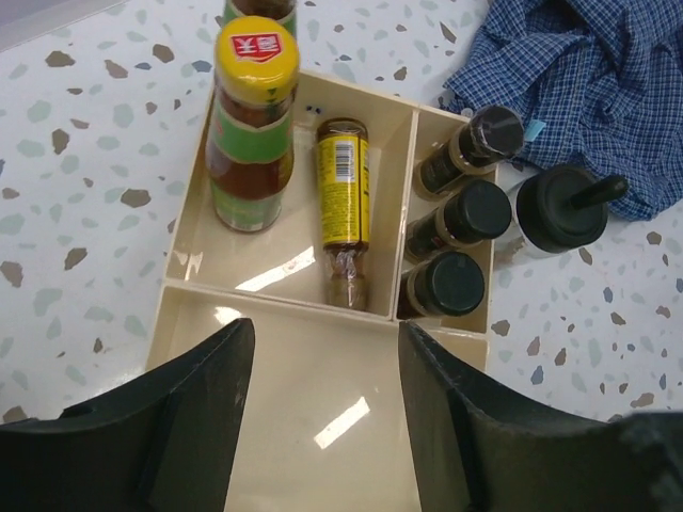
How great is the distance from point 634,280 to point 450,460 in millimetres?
460

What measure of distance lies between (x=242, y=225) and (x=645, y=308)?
0.417m

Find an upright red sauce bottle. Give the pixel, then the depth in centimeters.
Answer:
(251, 128), 18.8 centimeters

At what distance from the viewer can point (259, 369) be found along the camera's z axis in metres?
0.324

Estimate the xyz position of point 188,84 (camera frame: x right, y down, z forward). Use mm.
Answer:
(-135, -147, 348)

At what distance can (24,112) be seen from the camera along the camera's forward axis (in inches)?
12.32

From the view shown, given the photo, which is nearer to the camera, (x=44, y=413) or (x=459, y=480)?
(x=459, y=480)

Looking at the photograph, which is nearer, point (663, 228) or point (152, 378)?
point (152, 378)

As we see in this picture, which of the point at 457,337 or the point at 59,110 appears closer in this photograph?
the point at 457,337

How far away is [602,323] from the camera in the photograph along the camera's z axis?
41.5cm

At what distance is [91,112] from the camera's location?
325mm

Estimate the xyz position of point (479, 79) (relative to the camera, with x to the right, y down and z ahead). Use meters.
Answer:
(0.119, -0.163, 0.374)

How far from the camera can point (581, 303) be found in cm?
41.3

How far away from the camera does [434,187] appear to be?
14.20 inches

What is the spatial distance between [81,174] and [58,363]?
14.0 centimetres

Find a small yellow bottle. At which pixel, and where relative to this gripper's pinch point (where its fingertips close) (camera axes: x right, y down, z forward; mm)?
(344, 204), offset (5, -67, 174)

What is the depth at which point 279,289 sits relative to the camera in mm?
339

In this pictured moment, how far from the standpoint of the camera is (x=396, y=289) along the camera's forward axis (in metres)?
0.289

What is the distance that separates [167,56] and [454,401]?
379mm
